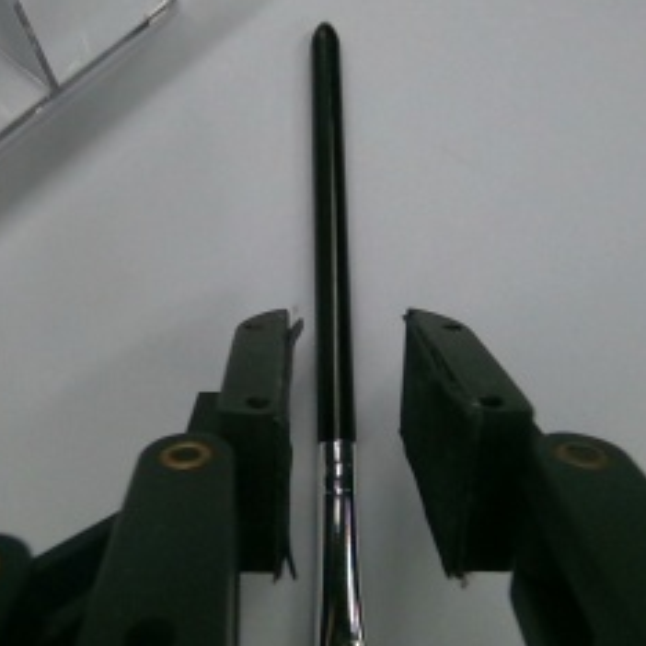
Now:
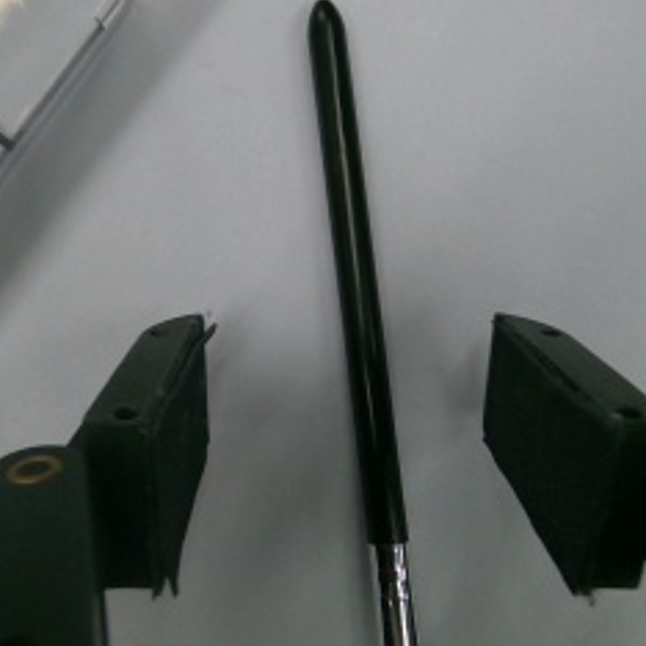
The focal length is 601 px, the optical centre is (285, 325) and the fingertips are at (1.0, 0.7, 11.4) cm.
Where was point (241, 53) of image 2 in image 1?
[256, 56]
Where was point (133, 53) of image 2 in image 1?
[170, 46]
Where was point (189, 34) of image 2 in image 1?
[216, 38]
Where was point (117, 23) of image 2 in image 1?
[161, 23]
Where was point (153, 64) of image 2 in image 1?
[184, 55]
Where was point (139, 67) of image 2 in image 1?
[173, 56]
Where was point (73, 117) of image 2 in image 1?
[112, 81]
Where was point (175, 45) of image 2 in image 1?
[205, 44]
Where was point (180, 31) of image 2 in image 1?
[211, 35]
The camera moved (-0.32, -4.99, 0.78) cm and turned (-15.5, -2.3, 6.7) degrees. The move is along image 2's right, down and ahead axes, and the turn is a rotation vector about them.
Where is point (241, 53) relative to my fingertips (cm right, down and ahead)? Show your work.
Match in image 1: (256, 56)
Lens distortion: small
Corrected for the turn = (256, 56) rotated by (15.5, 2.3, -6.7) degrees = (230, -166)
Disparity in y = -166 − 53 = -219 px
Pixels from centre = -166 − 325 = -491 px
Depth = (focal length × move down − pixels from centre × move ahead) / disparity = (601 × (-4.99) − (-491) × 0.78) / (-219) = (-2998.99 − (-382.98)) / (-219) = -2616.01 / (-219) = 11.9 cm
Right of the camera = (x − centre x) × depth / focal length = (241 − 285) × 11.9 / 601 = -0.9 cm
Down from the camera = (y − centre y) × depth / focal length = (53 − 325) × 11.9 / 601 = -5.4 cm
From the fingertips = (right, down, depth) − fingertips = (-0.9, -5.4, 11.9) − (1.0, 0.7, 11.4) = (-1.9, -6.1, 0.5) cm
If I closed now, would that point be between the fingertips? no
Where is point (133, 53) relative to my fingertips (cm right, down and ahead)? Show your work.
Match in image 1: (170, 46)
Lens distortion: small
Corrected for the turn = (170, 46) rotated by (15.5, 2.3, -6.7) degrees = (128, -164)
Disparity in y = -164 − 53 = -217 px
Pixels from centre = -164 − 325 = -489 px
Depth = (focal length × move down − pixels from centre × move ahead) / disparity = (601 × (-4.99) − (-489) × 0.78) / (-217) = (-2998.99 − (-381.42)) / (-217) = -2617.57 / (-217) = 12.1 cm
Right of the camera = (x − centre x) × depth / focal length = (133 − 285) × 12.1 / 601 = -3.1 cm
Down from the camera = (y − centre y) × depth / focal length = (53 − 325) × 12.1 / 601 = -5.5 cm
From the fingertips = (right, down, depth) − fingertips = (-3.1, -5.5, 12.1) − (1.0, 0.7, 11.4) = (-4.1, -6.2, 0.7) cm
If I closed now, would that point be between the fingertips? no
